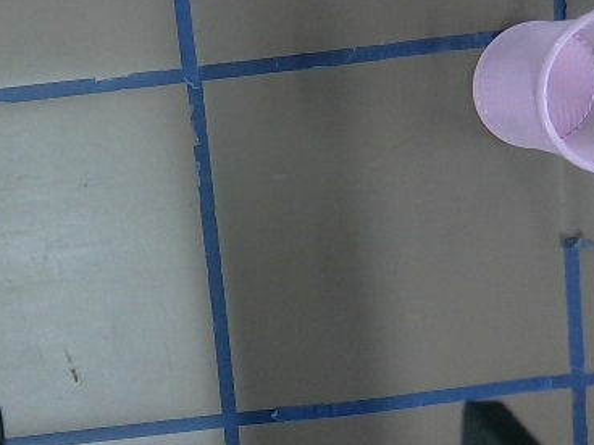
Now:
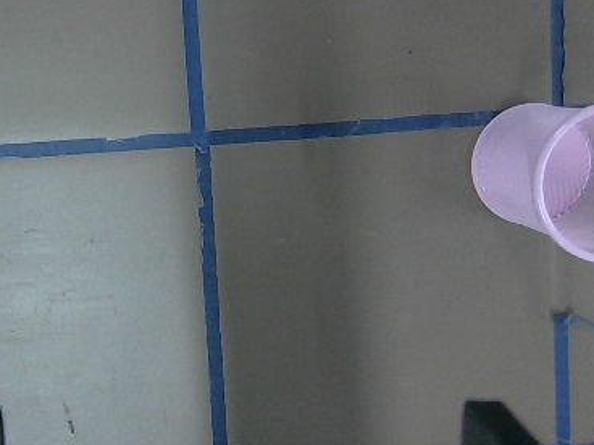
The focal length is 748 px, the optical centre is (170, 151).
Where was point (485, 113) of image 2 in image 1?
[484, 34]
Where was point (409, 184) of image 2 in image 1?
[409, 112]
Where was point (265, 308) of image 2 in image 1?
[266, 246]
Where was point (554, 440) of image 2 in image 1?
[568, 369]
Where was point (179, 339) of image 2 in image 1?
[180, 281]
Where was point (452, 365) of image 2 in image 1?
[461, 296]
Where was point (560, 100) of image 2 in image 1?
[563, 15]
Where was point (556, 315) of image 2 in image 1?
[565, 240]
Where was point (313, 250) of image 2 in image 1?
[313, 184]
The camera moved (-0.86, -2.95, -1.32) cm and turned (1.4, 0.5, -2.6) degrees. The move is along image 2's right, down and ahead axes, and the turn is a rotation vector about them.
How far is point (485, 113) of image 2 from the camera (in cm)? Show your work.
Same point in image 1: (484, 34)
Lens distortion: small
Without the rotation = (484, 34) rotated by (-1.4, -0.5, 2.6) degrees = (480, 67)
Parallax in y = 67 - 113 = -46 px
Pixels from centre = 67 - 151 = -84 px
Depth = (focal length * move down - pixels from centre * move ahead) / parallax = (748 * (-2.95) - (-84) * (-1.32)) / (-46) = (-2206.6 - 110.88) / (-46) = -2317.48 / (-46) = 50.4 cm
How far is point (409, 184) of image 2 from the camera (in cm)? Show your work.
Same point in image 1: (409, 112)
Lens distortion: small
Without the rotation = (409, 112) rotated by (-1.4, -0.5, 2.6) degrees = (403, 141)
Parallax in y = 141 - 184 = -43 px
Pixels from centre = 141 - 151 = -10 px
Depth = (focal length * move down - pixels from centre * move ahead) / parallax = (748 * (-2.95) - (-10) * (-1.32)) / (-43) = (-2206.6 - 13.2) / (-43) = -2219.8 / (-43) = 51.6 cm
